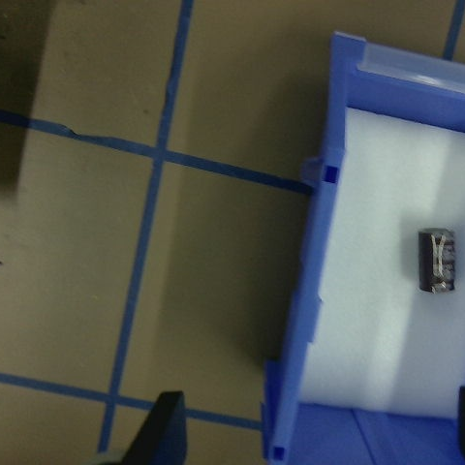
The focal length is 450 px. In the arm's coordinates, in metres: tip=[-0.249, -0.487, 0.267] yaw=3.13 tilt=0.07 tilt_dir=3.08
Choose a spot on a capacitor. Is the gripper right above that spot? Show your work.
Capacitor: pixel (436, 241)
Spot straight below the gripper: (280, 266)
Gap right in the image ≈ 0.141 m
Gap up in the image ≈ 0.025 m
Image right, in the arm's axes = (cos(yaw), sin(yaw)) = (cos(3.13), sin(3.13)) = (-1.000, 0.012)
Image up, in the arm's axes = (-sin(yaw), cos(yaw)) = (-0.012, -1.000)
Move = gap right × image right + gap up × image up = 0.141 × (-1.000, 0.012) + 0.025 × (-0.012, -1.000) = (-0.141, -0.023) m
Target = tip + move = (-0.249, -0.487) + (-0.141, -0.023) = (-0.390, -0.510) m
Distance to move = √((-0.141)² + (-0.023)²) = 0.143 m
Lined up (within 0.02 m)? 0.143 ≥ 0.02, so no
